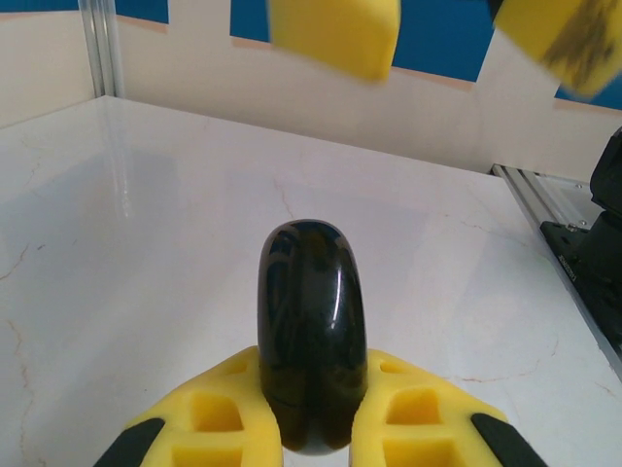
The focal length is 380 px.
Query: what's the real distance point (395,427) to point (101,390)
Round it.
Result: roughly 22 centimeters
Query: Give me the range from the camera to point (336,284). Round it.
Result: roughly 7 centimeters
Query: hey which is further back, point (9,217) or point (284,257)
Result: point (9,217)
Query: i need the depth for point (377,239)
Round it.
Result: roughly 41 centimeters
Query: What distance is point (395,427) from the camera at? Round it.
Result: roughly 6 centimeters
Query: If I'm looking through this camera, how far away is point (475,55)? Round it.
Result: roughly 60 centimeters
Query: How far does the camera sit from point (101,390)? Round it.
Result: roughly 22 centimeters
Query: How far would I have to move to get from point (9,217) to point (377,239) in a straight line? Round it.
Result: roughly 36 centimeters
